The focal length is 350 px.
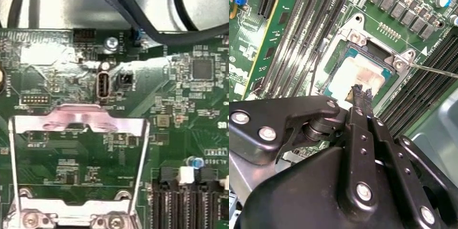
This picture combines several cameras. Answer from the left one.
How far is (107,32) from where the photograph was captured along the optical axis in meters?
0.209

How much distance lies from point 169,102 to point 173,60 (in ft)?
0.079

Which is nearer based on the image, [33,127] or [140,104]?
[33,127]

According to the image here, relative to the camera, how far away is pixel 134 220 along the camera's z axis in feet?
0.621

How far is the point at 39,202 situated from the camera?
0.581 feet

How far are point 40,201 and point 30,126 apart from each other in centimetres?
4.8

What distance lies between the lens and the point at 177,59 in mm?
212

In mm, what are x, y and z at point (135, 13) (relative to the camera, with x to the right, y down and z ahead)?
(9, -47, 172)

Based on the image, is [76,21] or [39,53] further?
[76,21]

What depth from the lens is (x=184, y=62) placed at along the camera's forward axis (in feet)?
0.695

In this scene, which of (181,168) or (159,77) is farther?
(159,77)

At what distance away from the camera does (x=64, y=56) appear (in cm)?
20.2

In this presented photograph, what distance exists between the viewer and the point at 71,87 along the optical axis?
0.200 metres

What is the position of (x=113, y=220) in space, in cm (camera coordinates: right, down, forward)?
(0.0, 5.7, 18.6)

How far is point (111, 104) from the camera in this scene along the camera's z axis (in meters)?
0.202

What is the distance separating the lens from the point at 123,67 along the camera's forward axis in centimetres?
20.6

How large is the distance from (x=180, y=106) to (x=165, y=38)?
39 millimetres

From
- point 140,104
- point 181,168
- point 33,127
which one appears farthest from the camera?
point 140,104

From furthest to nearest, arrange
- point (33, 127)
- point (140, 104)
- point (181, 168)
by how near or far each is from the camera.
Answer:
1. point (140, 104)
2. point (181, 168)
3. point (33, 127)

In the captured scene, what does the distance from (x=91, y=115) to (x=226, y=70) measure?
10.0 centimetres

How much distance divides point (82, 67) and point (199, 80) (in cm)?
6.7

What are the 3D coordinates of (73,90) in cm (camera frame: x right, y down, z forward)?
(-2.4, -1.3, 20.0)

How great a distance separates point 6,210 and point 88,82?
0.085m
